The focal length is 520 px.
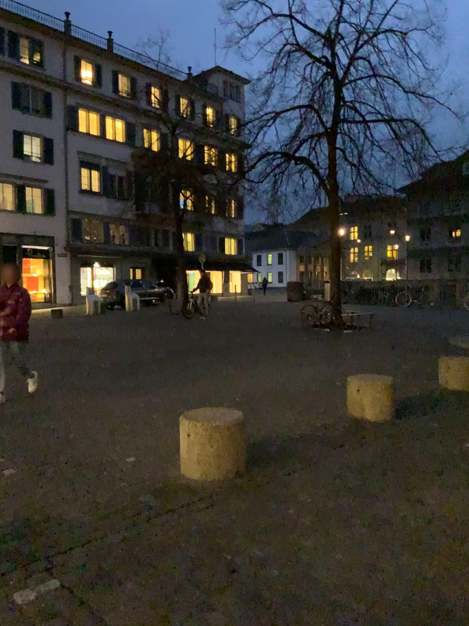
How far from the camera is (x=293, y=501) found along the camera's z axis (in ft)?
10.8

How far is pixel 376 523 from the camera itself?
300 centimetres

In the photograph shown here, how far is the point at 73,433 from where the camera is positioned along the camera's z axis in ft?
15.3

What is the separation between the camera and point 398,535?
9.38 ft

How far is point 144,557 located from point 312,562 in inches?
33.1

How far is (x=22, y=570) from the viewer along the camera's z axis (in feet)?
8.10

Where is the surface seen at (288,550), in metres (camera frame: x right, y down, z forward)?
(0.28, 1.26, 2.69)

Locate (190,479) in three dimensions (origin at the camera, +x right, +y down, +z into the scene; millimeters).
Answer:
(-299, 1206, 3615)

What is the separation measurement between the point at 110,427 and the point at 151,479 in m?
1.33

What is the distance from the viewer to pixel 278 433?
15.7ft

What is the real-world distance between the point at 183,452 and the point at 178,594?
1439mm

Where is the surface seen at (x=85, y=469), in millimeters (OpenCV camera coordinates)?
(-1080, 1191, 3785)

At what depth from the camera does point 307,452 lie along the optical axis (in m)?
4.22

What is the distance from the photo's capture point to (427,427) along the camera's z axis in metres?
4.91

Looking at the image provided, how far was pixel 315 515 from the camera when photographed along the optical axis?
309 cm
